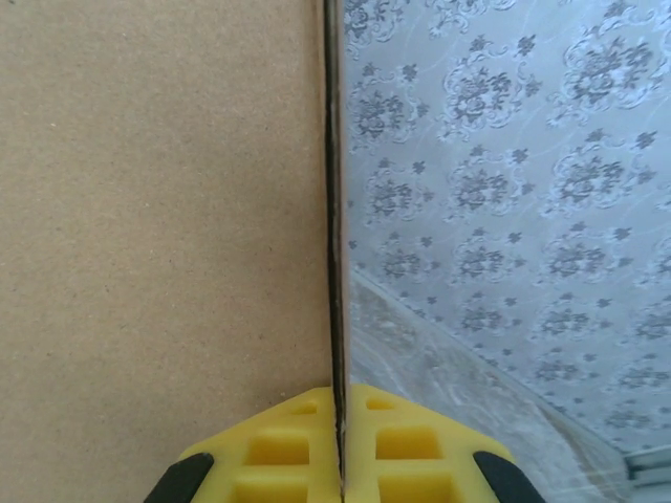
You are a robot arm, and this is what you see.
- What's the depth of the surface at <305, 250> in this frame?
- 3.6 inches
- farther from camera: the surface at <39, 123> or the surface at <385, 146>?
- the surface at <385, 146>
- Depth check: which is nearer the camera, the surface at <596, 477> or the surface at <105, 67>?
- the surface at <105, 67>
